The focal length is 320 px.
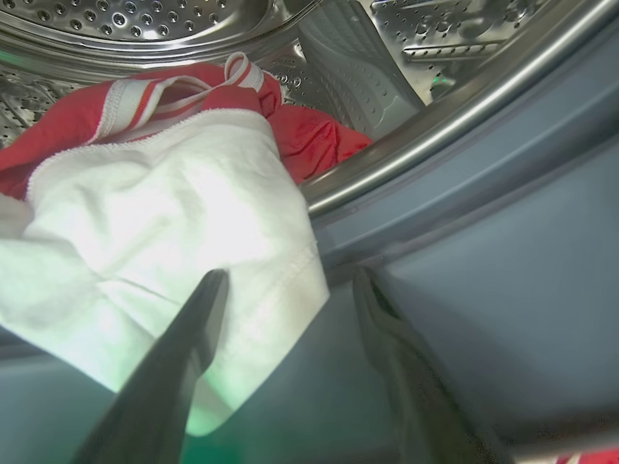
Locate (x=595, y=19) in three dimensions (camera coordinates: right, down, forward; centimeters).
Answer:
(6.7, -5.0, 7.5)

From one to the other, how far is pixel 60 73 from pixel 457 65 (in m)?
0.337

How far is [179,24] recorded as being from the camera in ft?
0.972

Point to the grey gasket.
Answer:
[522, 258]

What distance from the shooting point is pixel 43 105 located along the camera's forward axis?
258 millimetres

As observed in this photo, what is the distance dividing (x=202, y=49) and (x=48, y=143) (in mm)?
240

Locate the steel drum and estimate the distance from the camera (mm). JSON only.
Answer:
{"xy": [135, 19], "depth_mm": 285}

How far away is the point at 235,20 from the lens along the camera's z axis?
302 mm

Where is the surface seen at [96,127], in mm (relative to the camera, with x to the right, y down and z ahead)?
(-91, -45, 130)

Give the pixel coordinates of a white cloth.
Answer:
[135,238]

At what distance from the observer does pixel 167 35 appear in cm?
30.0

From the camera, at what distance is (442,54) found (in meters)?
0.216

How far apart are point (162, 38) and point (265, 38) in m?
0.100

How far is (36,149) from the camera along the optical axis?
0.115m

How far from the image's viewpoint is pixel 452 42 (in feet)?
0.697

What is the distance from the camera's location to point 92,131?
129 millimetres
